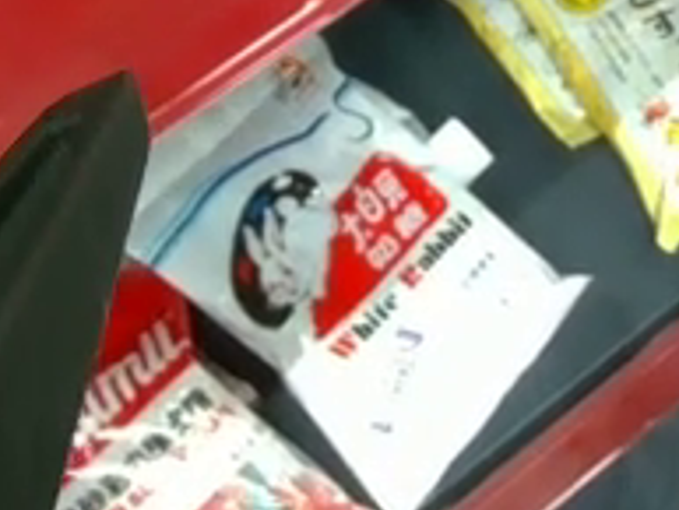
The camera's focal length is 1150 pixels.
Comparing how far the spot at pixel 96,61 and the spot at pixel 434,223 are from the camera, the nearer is the spot at pixel 96,61.
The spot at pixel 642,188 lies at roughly five hundred forty-nine millimetres from the camera.
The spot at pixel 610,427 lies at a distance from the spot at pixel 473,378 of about seventy-two millimetres.
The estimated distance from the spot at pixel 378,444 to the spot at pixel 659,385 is one hundred thirty-seven millimetres.
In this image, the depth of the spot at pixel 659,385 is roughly five hundred forty-five millimetres.
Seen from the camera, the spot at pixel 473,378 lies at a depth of five hundred thirty-two millimetres.
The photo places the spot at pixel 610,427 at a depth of five hundred forty-four millimetres.
